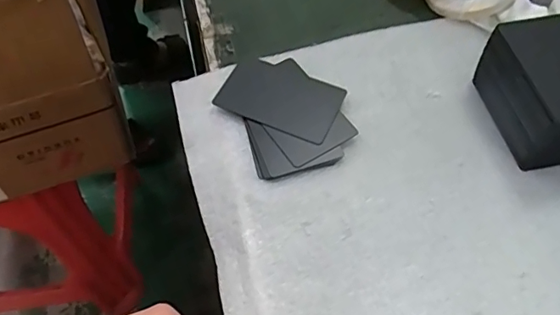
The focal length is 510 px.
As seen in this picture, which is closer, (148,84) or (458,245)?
(458,245)

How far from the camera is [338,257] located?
305mm

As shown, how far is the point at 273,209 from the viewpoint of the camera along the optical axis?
0.323 meters

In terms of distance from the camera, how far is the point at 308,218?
31.7 cm

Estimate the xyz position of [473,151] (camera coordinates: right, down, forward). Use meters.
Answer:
(0.134, -0.004, 0.349)

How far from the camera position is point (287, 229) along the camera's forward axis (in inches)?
12.41

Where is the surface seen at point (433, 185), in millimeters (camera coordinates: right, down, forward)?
(100, 18, 332)

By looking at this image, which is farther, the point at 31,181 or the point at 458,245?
the point at 31,181

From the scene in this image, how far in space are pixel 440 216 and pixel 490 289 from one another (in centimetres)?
5.1

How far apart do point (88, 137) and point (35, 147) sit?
64 mm

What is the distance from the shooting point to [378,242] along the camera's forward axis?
1.022 ft

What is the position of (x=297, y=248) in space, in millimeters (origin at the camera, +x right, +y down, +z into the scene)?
(11, 55, 308)

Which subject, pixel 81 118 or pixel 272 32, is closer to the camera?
pixel 272 32

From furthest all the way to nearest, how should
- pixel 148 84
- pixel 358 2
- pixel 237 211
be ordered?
pixel 148 84 > pixel 358 2 > pixel 237 211

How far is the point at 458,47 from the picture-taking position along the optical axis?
15.77 inches

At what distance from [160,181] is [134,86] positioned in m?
0.317

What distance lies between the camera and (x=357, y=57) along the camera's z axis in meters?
0.390

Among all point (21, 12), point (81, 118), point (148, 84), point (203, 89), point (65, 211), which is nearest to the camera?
point (203, 89)

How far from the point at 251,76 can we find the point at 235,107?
3.2 cm

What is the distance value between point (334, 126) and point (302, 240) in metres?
0.087

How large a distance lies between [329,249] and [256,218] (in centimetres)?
5.0

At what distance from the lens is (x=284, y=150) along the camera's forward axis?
344mm

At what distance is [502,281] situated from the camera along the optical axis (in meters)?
0.300
